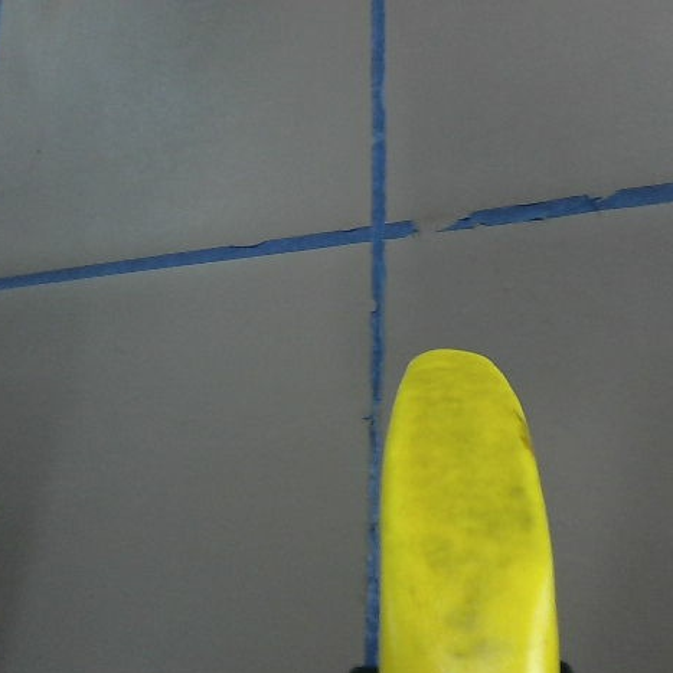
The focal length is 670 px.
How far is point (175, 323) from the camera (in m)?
0.468
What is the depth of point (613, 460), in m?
0.332
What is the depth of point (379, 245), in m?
0.405
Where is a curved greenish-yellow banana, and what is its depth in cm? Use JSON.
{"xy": [469, 605], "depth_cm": 11.9}
